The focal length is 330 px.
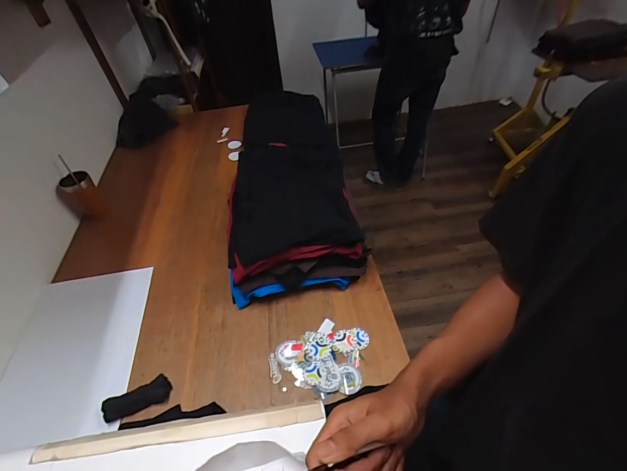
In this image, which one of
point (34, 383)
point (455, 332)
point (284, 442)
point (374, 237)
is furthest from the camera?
point (374, 237)

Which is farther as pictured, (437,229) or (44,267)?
(437,229)

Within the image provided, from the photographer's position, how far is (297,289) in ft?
2.77

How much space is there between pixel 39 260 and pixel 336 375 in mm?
844

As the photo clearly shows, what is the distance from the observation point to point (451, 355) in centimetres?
38.5

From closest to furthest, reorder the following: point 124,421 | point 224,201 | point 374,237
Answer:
point 124,421
point 224,201
point 374,237

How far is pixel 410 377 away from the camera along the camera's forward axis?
355 millimetres

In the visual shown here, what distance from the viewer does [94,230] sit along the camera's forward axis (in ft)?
3.40

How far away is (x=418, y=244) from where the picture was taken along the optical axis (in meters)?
1.97

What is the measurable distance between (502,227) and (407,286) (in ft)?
4.75

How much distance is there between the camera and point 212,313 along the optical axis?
826 mm

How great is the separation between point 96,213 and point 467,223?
1929 mm

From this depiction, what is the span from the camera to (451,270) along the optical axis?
185.4 centimetres

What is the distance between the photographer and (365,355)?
29.05 inches

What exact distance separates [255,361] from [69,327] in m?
0.55

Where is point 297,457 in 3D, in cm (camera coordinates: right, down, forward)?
(-2.3, 31.5, 47.1)

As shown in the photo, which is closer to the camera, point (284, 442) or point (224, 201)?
point (284, 442)

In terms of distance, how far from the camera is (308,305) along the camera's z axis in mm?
826

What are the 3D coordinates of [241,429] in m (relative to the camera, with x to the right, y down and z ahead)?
(-0.108, 0.292, 0.499)

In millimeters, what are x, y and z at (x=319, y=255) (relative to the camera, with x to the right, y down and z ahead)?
(14, 47, 800)

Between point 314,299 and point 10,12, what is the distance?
4.039 ft

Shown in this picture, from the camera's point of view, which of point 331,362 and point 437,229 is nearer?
point 331,362

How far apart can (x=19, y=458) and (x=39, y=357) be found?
1.481ft
